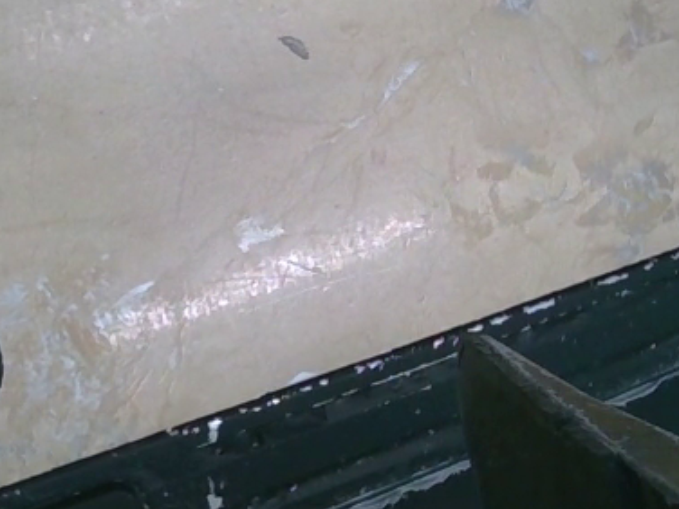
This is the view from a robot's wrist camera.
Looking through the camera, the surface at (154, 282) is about 30.7 centimetres away.
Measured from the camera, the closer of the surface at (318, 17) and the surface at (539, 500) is the surface at (539, 500).
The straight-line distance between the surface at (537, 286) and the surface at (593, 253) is 3.6 centimetres.
